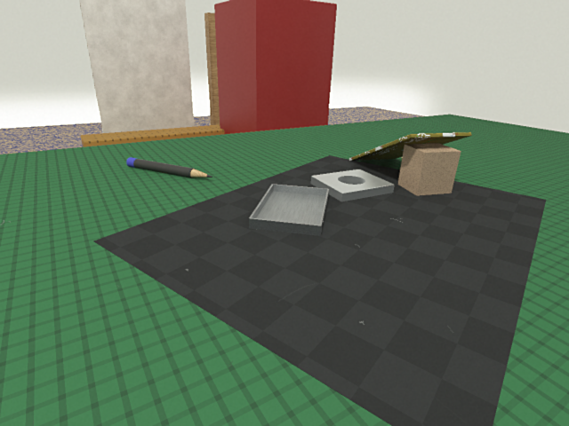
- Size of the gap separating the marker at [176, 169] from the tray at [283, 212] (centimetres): 7.9
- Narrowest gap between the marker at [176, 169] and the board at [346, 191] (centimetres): 11.8
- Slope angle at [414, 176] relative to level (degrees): 90
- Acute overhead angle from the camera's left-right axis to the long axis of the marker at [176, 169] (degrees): 24
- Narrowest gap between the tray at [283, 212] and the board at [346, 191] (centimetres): 0.5
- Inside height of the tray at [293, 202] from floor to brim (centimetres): 0.8
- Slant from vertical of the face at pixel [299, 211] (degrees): 90
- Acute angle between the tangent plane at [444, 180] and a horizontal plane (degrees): 90
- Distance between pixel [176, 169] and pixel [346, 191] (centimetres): 20.9
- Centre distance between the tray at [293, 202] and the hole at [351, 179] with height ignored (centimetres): 10.1
